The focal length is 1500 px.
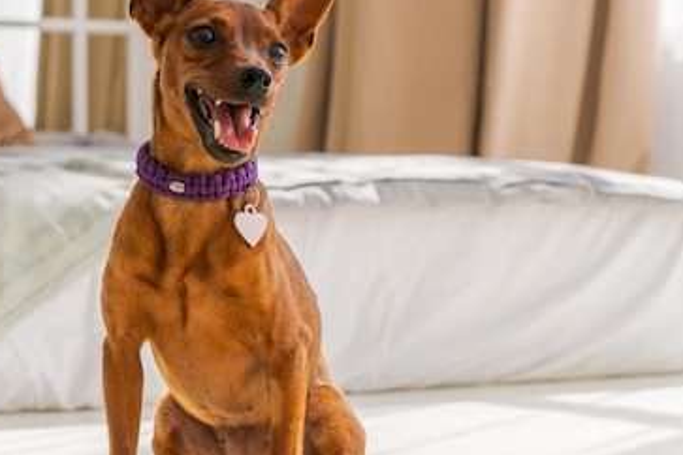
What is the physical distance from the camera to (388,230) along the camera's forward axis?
8.49ft

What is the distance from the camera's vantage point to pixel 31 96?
15.7 ft

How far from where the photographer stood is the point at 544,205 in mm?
2720

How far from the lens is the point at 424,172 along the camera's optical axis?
2663 mm

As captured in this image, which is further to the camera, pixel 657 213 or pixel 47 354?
pixel 657 213

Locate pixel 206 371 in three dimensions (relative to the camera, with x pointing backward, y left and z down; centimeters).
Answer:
(-129, 12, 12)

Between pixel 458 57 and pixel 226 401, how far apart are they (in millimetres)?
3149

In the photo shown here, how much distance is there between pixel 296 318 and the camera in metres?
1.29

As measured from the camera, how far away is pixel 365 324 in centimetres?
256

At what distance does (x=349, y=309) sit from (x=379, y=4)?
2087 millimetres

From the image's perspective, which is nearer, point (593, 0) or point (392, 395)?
point (392, 395)

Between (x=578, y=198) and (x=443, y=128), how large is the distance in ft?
5.62

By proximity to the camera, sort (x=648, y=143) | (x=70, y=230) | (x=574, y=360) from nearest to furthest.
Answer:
(x=70, y=230) < (x=574, y=360) < (x=648, y=143)

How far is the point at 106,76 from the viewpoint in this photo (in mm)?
4946

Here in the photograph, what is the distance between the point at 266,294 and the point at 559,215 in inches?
60.7

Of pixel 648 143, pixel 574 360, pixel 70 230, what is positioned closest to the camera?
pixel 70 230

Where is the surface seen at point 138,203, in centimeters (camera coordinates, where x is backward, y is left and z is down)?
(-127, 17, -2)

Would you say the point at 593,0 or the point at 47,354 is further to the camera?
the point at 593,0

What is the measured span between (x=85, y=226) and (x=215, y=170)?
1.09m

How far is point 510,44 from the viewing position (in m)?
4.08

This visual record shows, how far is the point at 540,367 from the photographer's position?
2.72m

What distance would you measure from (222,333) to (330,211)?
49.7 inches

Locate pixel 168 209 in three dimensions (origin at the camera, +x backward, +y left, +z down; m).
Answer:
(-1.26, 0.15, -0.01)
